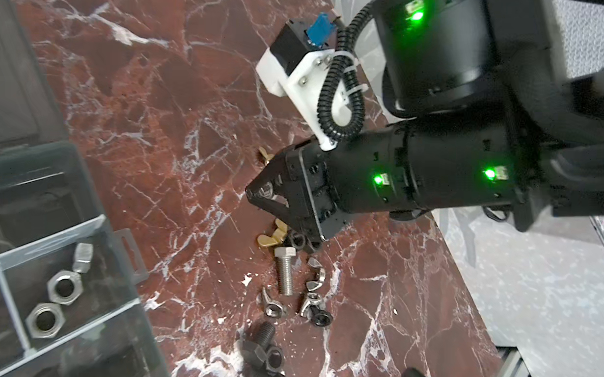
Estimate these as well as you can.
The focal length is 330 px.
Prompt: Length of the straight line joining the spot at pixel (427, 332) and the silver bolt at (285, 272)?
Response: 27.1 cm.

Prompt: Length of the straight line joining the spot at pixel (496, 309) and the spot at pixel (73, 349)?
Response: 69.0 cm.

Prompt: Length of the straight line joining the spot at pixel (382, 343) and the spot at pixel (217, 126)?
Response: 33.8 cm.

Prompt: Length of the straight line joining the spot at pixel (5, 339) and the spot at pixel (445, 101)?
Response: 32.1 cm.

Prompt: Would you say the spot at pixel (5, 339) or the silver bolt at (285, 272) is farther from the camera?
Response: The silver bolt at (285, 272).

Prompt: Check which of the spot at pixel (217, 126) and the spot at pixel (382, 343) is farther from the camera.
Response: The spot at pixel (382, 343).

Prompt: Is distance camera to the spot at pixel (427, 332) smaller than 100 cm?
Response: Yes.

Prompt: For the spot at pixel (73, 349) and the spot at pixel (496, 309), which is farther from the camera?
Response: The spot at pixel (496, 309).

